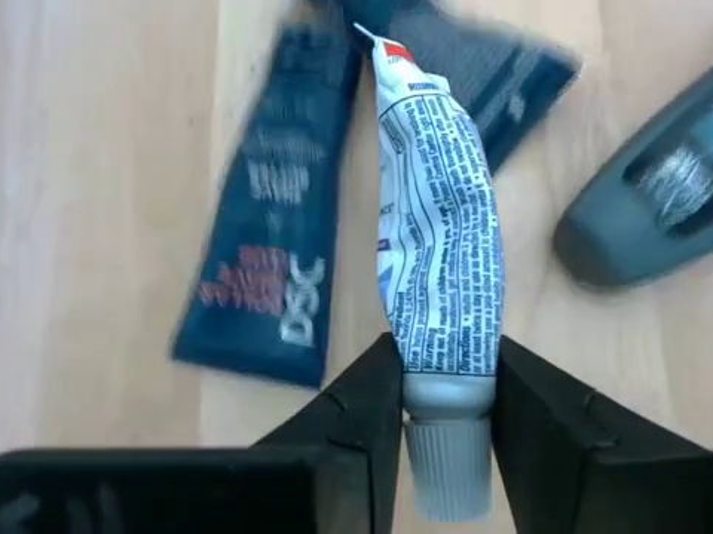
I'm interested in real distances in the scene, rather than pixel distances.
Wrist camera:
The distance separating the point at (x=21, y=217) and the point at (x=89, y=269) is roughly 3.0 centimeters.
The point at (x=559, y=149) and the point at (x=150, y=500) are 15.7 centimeters apart.
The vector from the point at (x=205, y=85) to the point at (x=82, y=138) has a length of 4.4 centimeters.
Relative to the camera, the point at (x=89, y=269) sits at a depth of 15.6 centimeters.
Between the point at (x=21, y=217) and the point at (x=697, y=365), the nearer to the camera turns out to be the point at (x=697, y=365).
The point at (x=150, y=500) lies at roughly 3.6 centimeters from the camera.
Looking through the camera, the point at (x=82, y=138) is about 16.7 centimeters away.
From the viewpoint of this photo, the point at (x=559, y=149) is 15.6 centimeters away.
